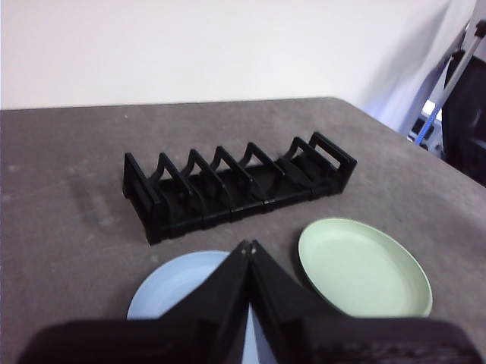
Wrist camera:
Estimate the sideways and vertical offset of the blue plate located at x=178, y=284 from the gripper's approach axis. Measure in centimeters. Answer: 8.6 cm to the left and 19.6 cm down
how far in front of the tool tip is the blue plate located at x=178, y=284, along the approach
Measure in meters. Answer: 0.240 m
